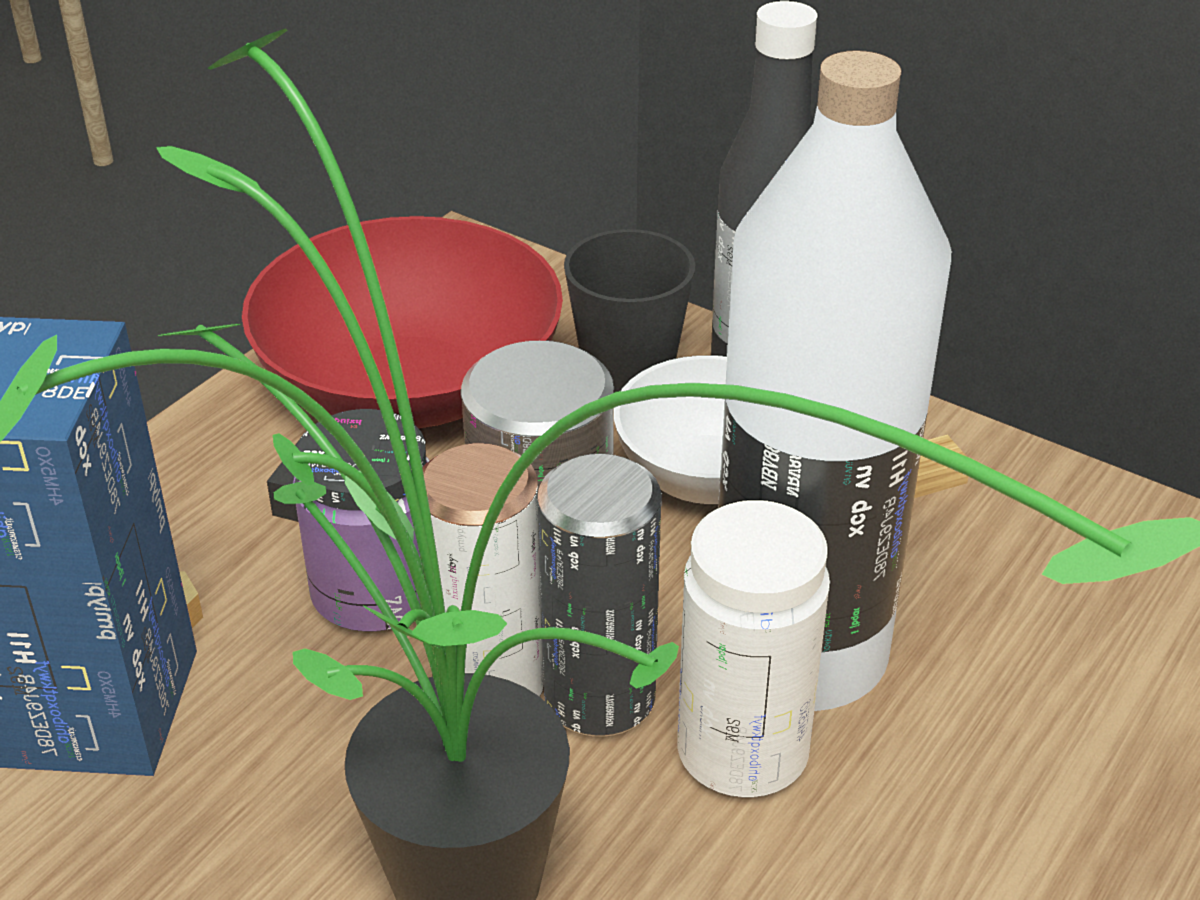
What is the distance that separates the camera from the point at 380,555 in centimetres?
80.6

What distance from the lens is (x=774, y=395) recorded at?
0.42m

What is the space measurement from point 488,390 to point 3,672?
25.4 centimetres

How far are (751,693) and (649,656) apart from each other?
0.16 meters

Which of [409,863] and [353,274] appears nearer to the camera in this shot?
[409,863]

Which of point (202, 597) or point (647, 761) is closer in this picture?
point (647, 761)

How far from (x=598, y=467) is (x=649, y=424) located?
0.21 m

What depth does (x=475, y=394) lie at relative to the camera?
81.4cm

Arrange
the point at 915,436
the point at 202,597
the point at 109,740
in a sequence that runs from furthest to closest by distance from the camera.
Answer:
the point at 202,597 > the point at 109,740 > the point at 915,436

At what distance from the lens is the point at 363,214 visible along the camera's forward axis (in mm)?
2394

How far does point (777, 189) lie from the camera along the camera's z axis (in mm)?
669

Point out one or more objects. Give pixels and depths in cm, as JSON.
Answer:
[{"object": "jar", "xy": [751, 647], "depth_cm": 69.6}, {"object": "bowl", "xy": [429, 303], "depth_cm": 104.3}]

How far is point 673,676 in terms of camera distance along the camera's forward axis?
0.82 meters

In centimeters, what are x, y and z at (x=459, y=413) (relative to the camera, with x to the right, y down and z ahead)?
(-7.7, -2.0, 92.9)

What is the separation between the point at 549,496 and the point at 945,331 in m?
0.63

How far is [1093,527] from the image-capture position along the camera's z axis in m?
0.36

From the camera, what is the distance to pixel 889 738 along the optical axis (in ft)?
2.60

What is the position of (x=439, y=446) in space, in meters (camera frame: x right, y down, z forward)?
(-0.091, -0.002, 0.957)
